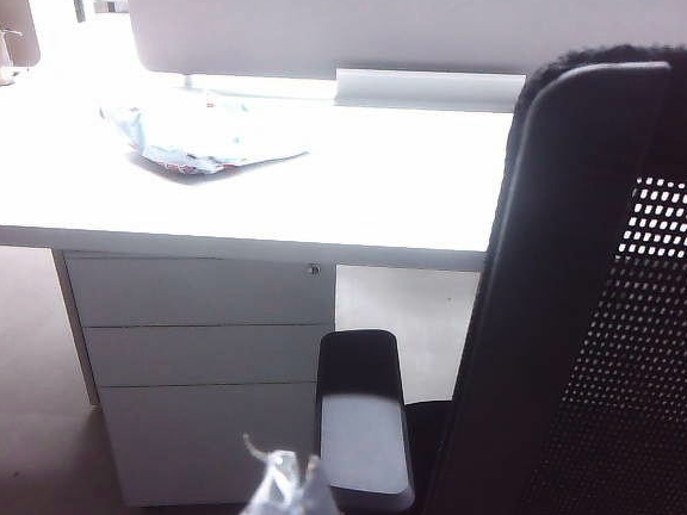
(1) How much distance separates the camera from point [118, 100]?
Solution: 77.6 cm
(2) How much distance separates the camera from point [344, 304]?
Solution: 176.2 cm
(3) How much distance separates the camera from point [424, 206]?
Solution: 62.0 cm
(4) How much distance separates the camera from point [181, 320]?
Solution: 87.7 cm
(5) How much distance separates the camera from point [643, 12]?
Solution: 104.6 cm
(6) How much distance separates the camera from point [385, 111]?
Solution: 100.5 cm
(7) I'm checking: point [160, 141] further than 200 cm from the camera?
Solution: no
